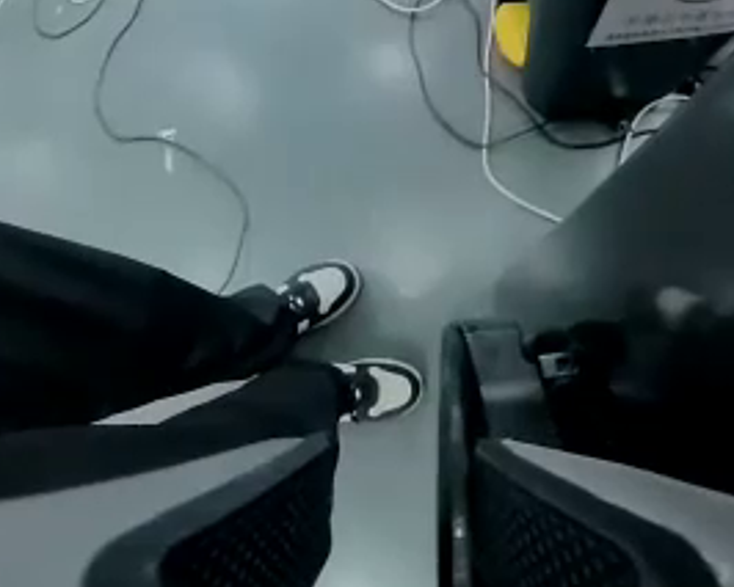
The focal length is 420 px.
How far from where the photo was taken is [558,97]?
0.56 meters

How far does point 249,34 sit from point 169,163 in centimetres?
33.0

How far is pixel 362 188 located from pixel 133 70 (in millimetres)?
676

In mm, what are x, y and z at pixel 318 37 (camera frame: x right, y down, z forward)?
(-103, -514, 745)

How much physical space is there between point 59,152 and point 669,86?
133.4 cm

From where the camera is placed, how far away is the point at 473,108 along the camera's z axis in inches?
26.42

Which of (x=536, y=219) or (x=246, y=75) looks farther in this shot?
(x=246, y=75)

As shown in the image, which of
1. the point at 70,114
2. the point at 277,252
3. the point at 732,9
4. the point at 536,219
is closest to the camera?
the point at 732,9

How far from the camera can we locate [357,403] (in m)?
0.70

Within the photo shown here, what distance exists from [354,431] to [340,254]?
31.0 centimetres

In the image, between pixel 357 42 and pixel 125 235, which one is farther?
pixel 125 235

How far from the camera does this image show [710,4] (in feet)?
0.99

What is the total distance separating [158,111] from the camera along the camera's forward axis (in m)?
0.83

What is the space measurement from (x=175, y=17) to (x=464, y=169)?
0.80 meters

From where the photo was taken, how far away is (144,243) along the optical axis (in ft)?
2.72

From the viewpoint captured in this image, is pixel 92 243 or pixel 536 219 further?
pixel 92 243

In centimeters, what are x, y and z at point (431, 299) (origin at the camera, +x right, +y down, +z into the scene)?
(10.8, 1.0, 69.1)

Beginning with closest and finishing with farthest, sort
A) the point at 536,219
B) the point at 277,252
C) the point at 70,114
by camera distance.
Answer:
1. the point at 536,219
2. the point at 277,252
3. the point at 70,114

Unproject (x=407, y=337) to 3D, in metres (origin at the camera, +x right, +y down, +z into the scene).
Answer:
(0.067, 0.075, 0.701)

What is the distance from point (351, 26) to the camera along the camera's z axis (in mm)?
728

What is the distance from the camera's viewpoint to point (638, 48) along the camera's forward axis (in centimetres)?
40.4

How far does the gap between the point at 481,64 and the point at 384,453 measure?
712 millimetres

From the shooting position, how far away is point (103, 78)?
0.88 m
